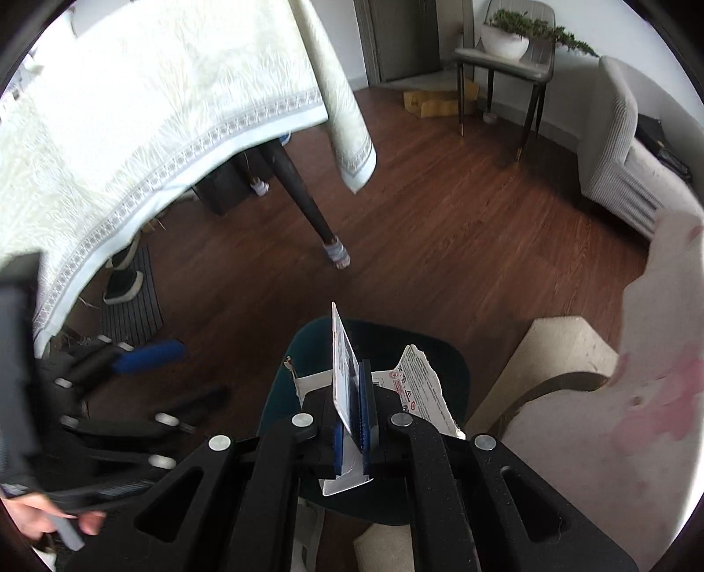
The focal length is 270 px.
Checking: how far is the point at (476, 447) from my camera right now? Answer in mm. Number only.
63

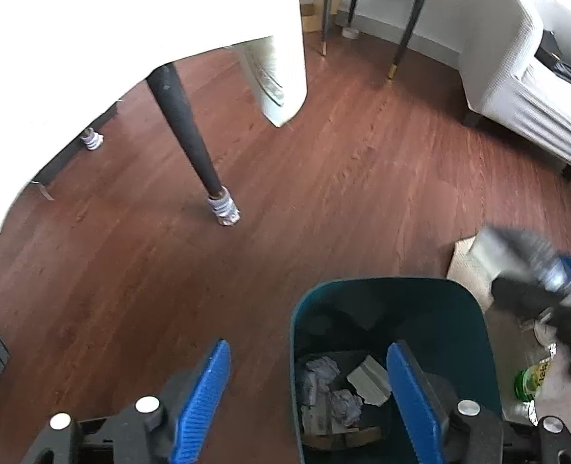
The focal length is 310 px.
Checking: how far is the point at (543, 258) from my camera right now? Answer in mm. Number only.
120

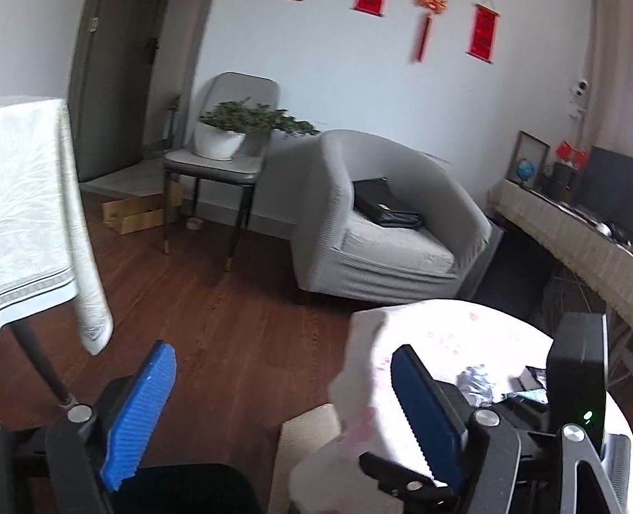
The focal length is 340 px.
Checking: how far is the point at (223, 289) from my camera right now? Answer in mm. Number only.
1302

